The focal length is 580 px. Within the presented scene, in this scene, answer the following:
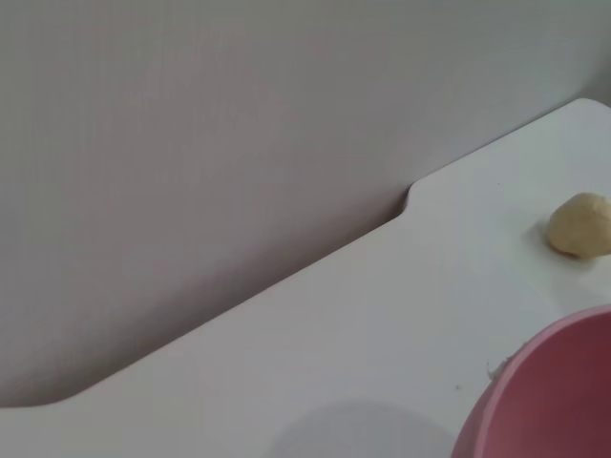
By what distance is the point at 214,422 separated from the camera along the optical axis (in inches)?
13.11

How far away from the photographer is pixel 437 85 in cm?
46.1

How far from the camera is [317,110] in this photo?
36.6cm

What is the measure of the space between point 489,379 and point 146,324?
0.753ft

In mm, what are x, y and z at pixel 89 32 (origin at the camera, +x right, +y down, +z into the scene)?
(-81, -77, 228)

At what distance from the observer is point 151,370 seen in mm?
351

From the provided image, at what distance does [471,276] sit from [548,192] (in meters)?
0.174

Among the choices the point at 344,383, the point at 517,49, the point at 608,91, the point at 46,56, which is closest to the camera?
the point at 46,56

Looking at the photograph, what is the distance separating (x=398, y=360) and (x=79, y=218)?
8.77 inches

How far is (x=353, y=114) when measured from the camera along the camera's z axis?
0.400 meters

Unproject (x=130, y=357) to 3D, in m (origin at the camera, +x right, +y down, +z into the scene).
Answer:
(-0.112, 0.084, 0.388)

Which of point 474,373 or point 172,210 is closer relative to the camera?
point 172,210

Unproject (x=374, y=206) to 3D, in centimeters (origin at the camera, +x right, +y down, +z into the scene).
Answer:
(6.7, -2.2, 51.8)

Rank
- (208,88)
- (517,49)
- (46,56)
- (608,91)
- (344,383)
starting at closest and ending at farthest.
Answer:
(46,56), (208,88), (344,383), (517,49), (608,91)

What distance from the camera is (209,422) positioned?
13.09 inches

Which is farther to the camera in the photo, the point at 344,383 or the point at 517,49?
the point at 517,49

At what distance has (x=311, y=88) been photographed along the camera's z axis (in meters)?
0.348

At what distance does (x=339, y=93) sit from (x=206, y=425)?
0.711ft

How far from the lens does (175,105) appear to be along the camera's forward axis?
0.281m

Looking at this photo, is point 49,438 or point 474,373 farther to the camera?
point 474,373

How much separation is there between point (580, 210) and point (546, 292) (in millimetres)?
79

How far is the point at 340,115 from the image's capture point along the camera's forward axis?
0.389 metres
